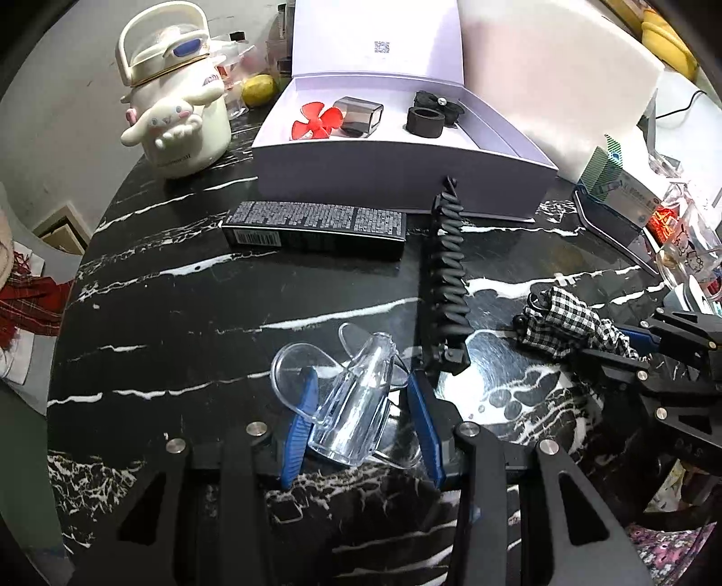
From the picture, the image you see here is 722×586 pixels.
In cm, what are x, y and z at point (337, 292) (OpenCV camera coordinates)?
(-1.3, -0.7, 15.7)

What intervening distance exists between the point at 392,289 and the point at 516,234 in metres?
0.123

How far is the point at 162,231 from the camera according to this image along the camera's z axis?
18.3 cm

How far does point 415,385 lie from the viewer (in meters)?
0.106

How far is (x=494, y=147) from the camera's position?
236 mm

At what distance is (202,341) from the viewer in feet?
0.448

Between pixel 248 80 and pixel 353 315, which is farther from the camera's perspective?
pixel 248 80

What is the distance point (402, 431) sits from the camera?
0.118m

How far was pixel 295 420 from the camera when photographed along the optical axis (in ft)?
0.271

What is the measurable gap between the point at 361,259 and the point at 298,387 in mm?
86

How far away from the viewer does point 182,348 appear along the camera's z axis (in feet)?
0.438

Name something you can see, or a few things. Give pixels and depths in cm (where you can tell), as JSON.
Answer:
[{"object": "grey rectangular sleeve", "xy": [359, 115], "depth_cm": 23.3}, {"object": "black ring", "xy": [424, 122]}, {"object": "black marble table", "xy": [181, 316], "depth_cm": 14.4}, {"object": "flat black carton", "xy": [316, 228], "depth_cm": 15.7}, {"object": "black ridged hair clip", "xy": [447, 271], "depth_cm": 13.1}, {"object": "red propeller", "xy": [316, 122], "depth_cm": 22.4}]

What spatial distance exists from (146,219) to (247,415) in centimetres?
21.0

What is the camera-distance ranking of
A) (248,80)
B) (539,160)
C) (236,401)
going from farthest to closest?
(248,80), (539,160), (236,401)

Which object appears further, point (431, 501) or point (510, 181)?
point (510, 181)

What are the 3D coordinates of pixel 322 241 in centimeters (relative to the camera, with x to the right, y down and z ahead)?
(-2.2, -3.8, 16.3)

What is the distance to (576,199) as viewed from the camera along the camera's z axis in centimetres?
23.0

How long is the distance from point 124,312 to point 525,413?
0.856ft
